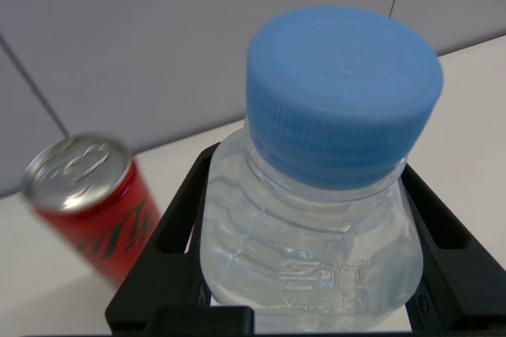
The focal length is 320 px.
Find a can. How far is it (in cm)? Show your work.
Location: (86, 193)
Opposite edges: (62, 236), (135, 160)
Span in pixels = sqrt((135 - 62)^2 + (236 - 160)^2) = 105 px
Actual span: about 5.5 cm
Depth = focal length * actual span / span in pixels = 320 * 5.5 / 105 = 16.8 cm
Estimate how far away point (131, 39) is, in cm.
28.2
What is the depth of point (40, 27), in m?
0.246
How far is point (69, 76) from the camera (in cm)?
28.0
